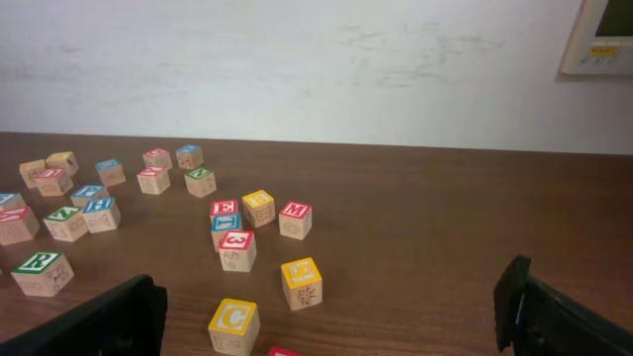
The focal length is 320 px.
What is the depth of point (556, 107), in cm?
55.3
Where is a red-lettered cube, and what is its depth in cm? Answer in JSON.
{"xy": [53, 182], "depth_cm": 45.9}
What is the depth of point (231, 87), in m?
0.60
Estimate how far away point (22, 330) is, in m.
0.28
